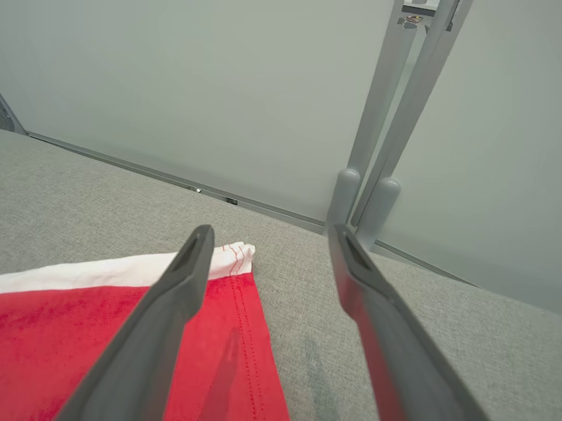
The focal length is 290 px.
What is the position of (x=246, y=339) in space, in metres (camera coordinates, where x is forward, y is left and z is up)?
(0.197, 0.024, -0.089)

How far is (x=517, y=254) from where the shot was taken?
0.53m

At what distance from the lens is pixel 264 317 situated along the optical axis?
0.688 feet

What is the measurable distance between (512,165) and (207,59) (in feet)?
1.58

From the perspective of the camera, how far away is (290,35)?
0.40 m

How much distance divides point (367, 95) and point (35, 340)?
1.495 feet

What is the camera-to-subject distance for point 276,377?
0.595 feet

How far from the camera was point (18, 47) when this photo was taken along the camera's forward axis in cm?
54.5

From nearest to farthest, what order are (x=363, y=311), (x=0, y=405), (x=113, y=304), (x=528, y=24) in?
(x=363, y=311) → (x=0, y=405) → (x=113, y=304) → (x=528, y=24)

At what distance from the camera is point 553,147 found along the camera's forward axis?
1.286 ft

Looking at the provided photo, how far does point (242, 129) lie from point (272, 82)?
0.360 ft

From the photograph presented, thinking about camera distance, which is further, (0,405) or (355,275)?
(0,405)

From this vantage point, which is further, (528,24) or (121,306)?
(528,24)

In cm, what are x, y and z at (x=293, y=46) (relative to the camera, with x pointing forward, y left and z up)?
(40.4, -1.7, 23.0)

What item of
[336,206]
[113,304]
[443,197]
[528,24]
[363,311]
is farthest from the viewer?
[336,206]

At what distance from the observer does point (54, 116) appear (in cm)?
66.7

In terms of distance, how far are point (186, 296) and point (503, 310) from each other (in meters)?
0.27

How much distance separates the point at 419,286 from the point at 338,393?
0.12 m

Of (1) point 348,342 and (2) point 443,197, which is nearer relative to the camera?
(1) point 348,342

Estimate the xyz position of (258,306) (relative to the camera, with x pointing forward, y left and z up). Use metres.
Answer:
(0.216, 0.017, -0.072)

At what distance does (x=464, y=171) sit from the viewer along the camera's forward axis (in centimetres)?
45.7

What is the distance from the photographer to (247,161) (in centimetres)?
57.7

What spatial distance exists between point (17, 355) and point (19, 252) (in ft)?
0.30
